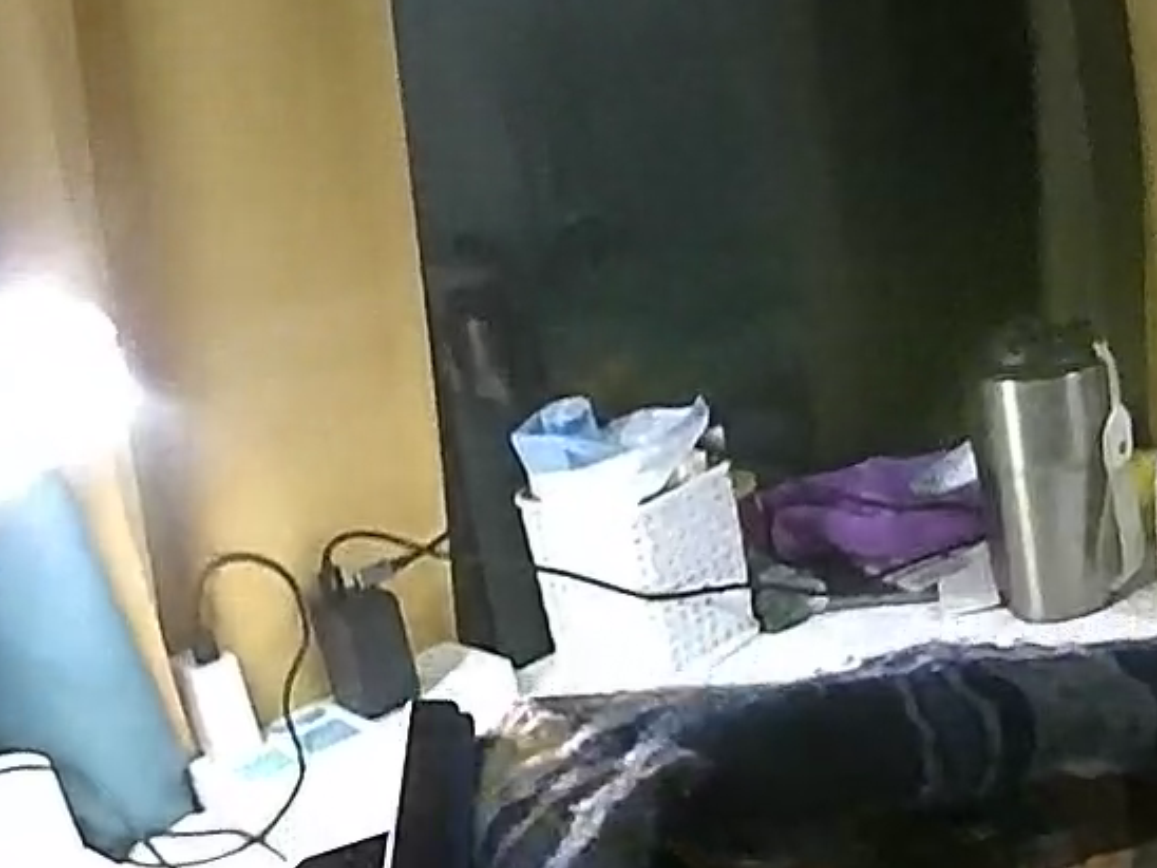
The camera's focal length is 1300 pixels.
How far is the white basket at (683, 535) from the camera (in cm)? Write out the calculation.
True size ≈ 12.0 cm
Edges: (543, 596), (745, 566)
Apparent size = √((745 − 543)² + (596 − 566)²) = 204 px
Depth = focal length × true size / apparent size = 1300 × 12.0 / 204 = 76.5 cm
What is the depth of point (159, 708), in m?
0.663
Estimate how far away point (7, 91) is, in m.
0.514
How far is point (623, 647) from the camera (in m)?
0.737
